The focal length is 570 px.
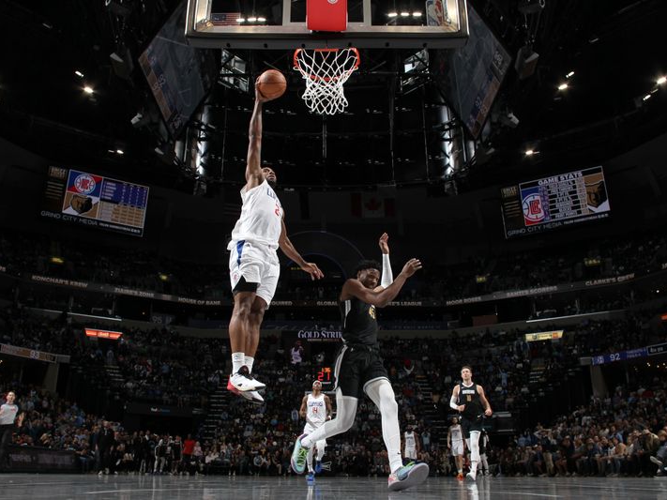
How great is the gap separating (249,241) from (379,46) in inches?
148

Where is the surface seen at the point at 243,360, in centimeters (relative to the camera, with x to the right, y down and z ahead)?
(-85, 104, 537)

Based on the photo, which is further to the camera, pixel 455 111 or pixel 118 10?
pixel 455 111

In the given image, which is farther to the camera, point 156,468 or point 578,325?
point 578,325

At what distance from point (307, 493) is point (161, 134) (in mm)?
17453

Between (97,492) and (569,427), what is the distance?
2058cm

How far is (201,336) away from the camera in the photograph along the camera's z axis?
1376 inches

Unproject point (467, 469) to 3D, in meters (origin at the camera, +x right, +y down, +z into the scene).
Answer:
(4.91, 8.04, 20.98)

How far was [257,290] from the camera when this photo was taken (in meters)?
5.58

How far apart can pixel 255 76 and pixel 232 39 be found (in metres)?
16.4

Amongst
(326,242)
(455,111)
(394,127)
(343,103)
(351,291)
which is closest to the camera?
(351,291)

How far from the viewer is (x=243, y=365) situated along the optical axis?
535 cm

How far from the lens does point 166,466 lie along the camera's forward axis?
20.6 meters

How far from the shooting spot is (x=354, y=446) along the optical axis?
21.8m

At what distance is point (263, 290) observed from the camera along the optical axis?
5.64 meters

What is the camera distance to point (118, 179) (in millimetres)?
30984

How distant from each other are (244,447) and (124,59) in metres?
14.5

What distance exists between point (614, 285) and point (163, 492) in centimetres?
3180

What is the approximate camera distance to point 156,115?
19467mm

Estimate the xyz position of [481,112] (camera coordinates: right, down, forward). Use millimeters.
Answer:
(5235, -4873, 20261)

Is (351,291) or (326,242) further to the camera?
(326,242)

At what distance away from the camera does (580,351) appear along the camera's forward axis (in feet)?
90.8

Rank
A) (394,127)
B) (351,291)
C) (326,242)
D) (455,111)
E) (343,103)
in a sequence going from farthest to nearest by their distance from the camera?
(326,242) → (394,127) → (455,111) → (343,103) → (351,291)
